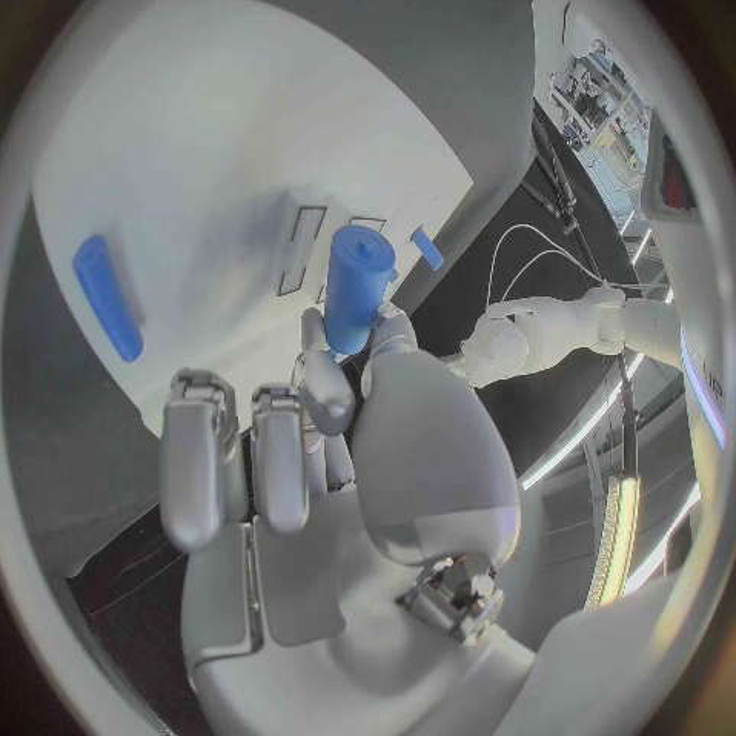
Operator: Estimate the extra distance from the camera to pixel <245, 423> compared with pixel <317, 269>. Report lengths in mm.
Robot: 143
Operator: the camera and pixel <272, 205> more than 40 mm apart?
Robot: Yes.
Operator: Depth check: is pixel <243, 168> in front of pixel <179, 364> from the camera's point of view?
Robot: Yes.
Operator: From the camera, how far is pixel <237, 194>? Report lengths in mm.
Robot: 67
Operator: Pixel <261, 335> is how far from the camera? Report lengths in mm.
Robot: 161
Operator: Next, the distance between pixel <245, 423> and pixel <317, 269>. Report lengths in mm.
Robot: 241
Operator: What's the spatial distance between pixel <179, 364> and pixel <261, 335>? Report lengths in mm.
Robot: 71
